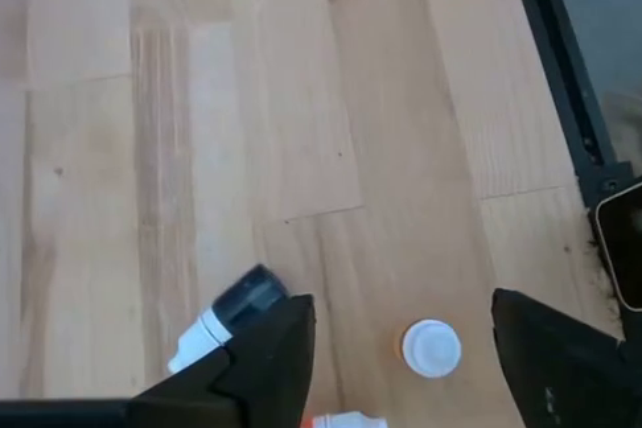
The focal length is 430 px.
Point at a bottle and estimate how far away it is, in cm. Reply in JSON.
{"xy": [256, 291], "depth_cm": 15.2}
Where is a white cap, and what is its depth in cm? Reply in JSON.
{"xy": [429, 341], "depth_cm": 12.7}
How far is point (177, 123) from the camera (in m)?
0.19
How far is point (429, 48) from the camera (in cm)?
19.8
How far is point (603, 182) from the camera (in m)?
0.18
